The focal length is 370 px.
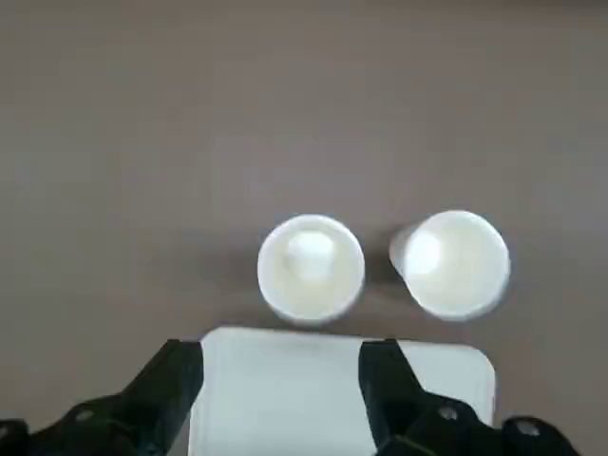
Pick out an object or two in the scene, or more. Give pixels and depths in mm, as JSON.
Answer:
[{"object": "mat", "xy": [341, 400], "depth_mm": 379}]

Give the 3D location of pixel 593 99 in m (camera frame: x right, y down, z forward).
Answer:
(0.299, -0.139, 0.380)

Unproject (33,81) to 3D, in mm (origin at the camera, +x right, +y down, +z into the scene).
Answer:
(-282, -156, 376)

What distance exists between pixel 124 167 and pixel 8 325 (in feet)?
0.672

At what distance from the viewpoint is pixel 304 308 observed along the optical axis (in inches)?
11.71

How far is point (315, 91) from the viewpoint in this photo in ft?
1.240

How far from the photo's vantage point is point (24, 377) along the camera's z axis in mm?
380

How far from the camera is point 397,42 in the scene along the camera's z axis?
0.378 meters

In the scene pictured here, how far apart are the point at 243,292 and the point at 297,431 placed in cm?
15.6

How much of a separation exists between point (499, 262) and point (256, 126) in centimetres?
25.7

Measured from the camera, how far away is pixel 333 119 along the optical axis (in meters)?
0.378

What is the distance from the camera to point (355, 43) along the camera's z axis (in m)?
0.378

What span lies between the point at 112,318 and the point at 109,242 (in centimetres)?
7.9

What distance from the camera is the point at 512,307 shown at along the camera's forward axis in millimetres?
382

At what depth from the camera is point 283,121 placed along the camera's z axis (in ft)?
1.240
